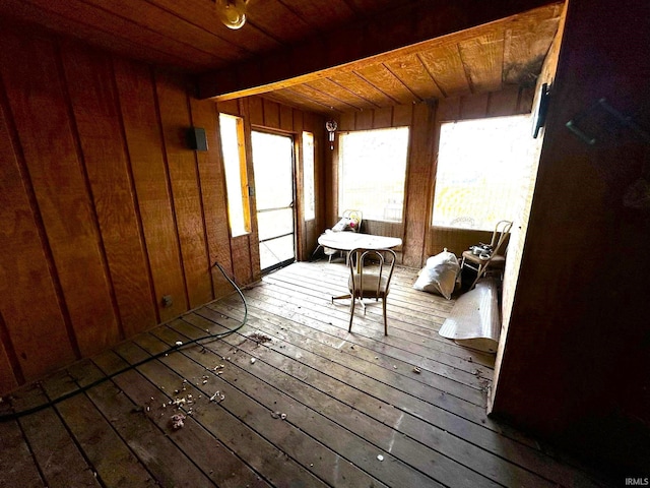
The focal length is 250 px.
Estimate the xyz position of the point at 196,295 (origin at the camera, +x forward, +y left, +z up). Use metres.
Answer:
(2.85, 1.44, -0.57)

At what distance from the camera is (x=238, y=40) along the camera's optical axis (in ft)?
5.92

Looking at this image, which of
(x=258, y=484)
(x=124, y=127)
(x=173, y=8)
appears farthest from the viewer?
(x=124, y=127)

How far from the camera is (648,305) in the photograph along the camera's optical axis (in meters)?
1.07

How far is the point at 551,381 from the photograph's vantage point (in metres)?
1.32

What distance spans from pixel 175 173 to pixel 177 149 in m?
0.23

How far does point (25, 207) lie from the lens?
170cm

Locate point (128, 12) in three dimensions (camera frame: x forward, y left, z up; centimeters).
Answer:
(148, 114, 134)

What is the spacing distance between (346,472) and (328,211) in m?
3.91

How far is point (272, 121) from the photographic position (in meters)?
3.53

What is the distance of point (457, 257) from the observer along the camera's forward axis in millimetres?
3676

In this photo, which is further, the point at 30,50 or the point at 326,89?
the point at 326,89

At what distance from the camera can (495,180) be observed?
331 cm

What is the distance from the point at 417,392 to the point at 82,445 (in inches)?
78.9

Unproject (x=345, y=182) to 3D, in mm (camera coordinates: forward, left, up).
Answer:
(4512, -369, 1089)

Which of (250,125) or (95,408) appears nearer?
(95,408)

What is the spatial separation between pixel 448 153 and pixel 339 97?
1.66m

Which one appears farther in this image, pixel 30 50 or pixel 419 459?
pixel 30 50

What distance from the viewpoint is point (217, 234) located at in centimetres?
299

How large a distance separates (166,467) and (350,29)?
2730 millimetres

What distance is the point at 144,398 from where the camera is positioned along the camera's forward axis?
171cm

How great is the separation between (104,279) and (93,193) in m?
0.70

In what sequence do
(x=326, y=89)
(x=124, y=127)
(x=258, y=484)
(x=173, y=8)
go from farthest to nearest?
(x=326, y=89) → (x=124, y=127) → (x=173, y=8) → (x=258, y=484)
